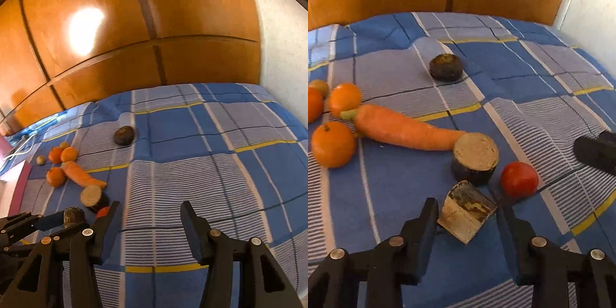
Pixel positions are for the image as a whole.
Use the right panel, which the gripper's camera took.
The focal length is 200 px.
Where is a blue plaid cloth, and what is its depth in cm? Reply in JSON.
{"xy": [409, 184], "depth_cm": 15.0}
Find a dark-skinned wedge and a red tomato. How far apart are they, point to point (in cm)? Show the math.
Dark-skinned wedge: at (467, 214), depth: about 11.2 cm
Red tomato: at (519, 178), depth: about 14.2 cm
Gap across the image: about 4.2 cm
Depth gap = 14.2 - 11.2 = 3.0 cm
Straight-line distance = sqrt(gap across the image^2 + depth gap^2) = sqrt(4.2^2 + 3.0^2) = 5.2 cm
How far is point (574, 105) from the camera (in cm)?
25.4
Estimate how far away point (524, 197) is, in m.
0.155
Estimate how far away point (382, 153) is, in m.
0.163
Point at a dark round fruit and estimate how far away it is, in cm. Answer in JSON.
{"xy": [446, 67], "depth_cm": 22.1}
